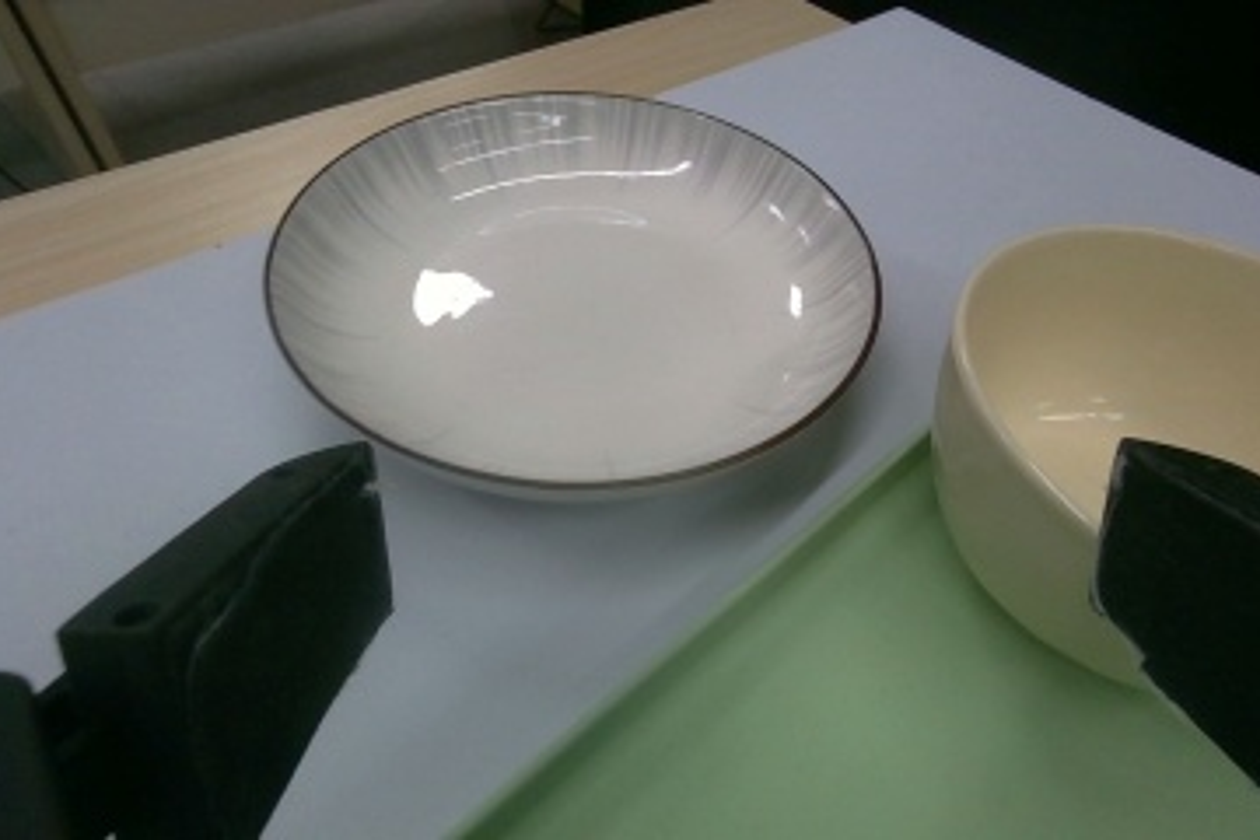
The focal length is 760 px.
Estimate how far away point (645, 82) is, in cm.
40.5
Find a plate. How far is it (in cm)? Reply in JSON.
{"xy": [572, 278], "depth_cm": 25.9}
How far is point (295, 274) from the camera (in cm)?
22.0
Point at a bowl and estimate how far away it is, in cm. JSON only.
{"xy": [1184, 404], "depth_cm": 21.3}
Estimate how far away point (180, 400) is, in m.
0.217
